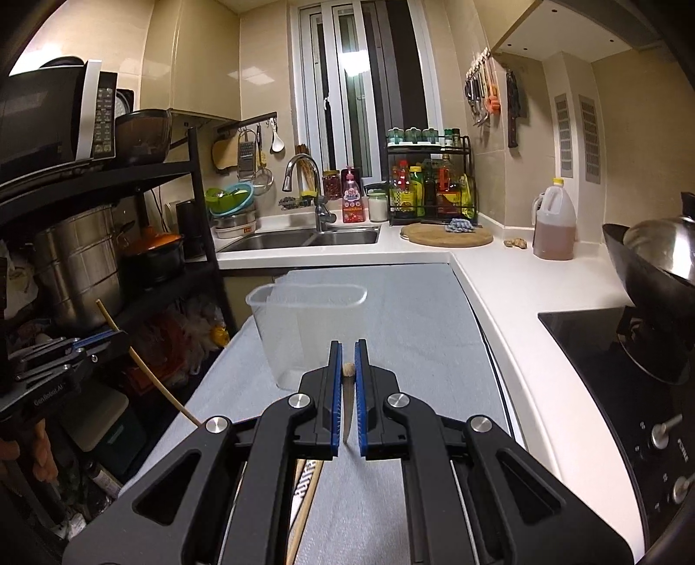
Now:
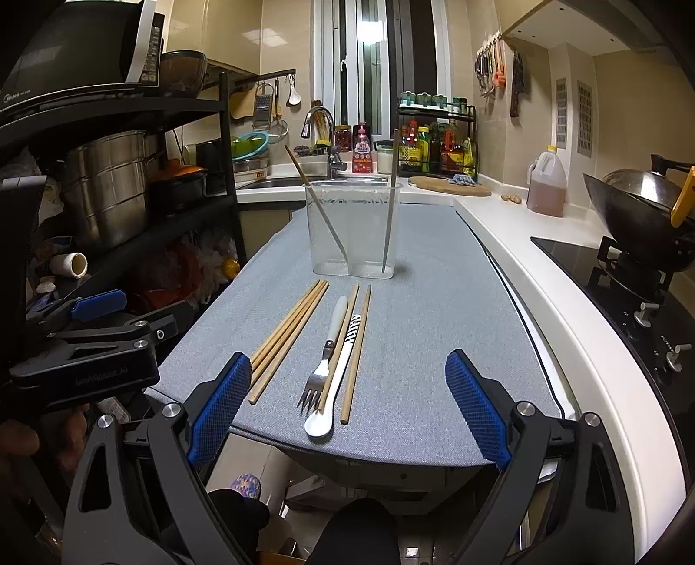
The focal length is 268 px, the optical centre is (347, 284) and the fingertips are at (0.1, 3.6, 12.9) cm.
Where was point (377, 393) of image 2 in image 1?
[320, 557]
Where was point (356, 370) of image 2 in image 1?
[302, 529]
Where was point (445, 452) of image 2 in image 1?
out of view
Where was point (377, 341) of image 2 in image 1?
[330, 494]
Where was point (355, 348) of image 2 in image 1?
[305, 503]
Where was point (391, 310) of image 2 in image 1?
[354, 448]
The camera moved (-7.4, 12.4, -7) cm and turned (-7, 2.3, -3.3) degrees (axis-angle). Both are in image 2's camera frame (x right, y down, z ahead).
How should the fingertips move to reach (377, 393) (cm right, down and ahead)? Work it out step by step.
In image 1: (320, 557)
Lens distortion: too large to triangulate
Estimated depth ≈ 24.5 cm
Right of the camera ≈ 2.9 cm
Down from the camera ≈ 10.7 cm
From the fingertips = (right, down, depth) - fingertips = (2.9, 10.7, 24.5) - (0.1, 3.6, 12.9) = (2.8, 7.1, 11.6) cm
If I closed now, would that point be between the fingertips? no
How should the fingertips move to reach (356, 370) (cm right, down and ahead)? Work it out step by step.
In image 1: (302, 529)
Lens distortion: too large to triangulate
Estimated depth ≈ 27.2 cm
Right of the camera ≈ 0.9 cm
Down from the camera ≈ 9.0 cm
From the fingertips = (right, down, depth) - fingertips = (0.9, 9.0, 27.2) - (0.1, 3.6, 12.9) = (0.8, 5.4, 14.3) cm
If I closed now, would that point be between the fingertips? no
